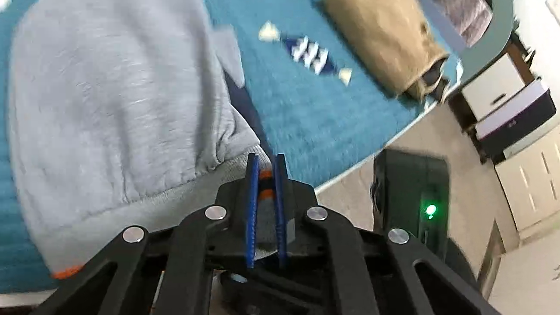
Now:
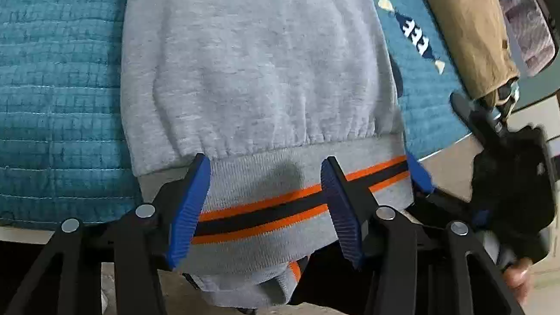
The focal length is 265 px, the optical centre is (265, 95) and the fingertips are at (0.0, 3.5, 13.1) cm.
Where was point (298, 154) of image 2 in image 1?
[119, 214]
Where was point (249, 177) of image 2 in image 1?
[82, 242]
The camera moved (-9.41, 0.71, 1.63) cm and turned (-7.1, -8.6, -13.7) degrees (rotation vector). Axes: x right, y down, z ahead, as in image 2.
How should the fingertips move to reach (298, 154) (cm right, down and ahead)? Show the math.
Match in image 1: (119, 214)
Lens distortion: too large to triangulate
Depth ≈ 14.1 cm
Right of the camera = (x - centre x) · depth / focal length = (298 - 265) · 14.1 / 265 = 1.8 cm
Down from the camera = (y - centre y) · depth / focal length = (154 - 95) · 14.1 / 265 = 3.1 cm
Offset = (right, down, depth) - fingertips = (1.8, 3.1, 14.1) - (0.0, 3.5, 13.1) = (1.8, -0.4, 1.0) cm
Would closing now pinch that exact spot? maybe
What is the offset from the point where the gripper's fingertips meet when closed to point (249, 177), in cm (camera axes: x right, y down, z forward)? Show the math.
Match in image 1: (82, 242)
Lens distortion: too large to triangulate
Depth ≈ 13.1 cm
Right of the camera = (x - centre x) · depth / focal length = (249 - 265) · 13.1 / 265 = -0.8 cm
Down from the camera = (y - centre y) · depth / focal length = (177 - 95) · 13.1 / 265 = 4.1 cm
Offset = (right, down, depth) - fingertips = (-0.8, 4.1, 13.1) - (0.0, 3.5, 13.1) = (-0.8, 0.6, 0.0) cm
Would closing now pinch that exact spot? yes
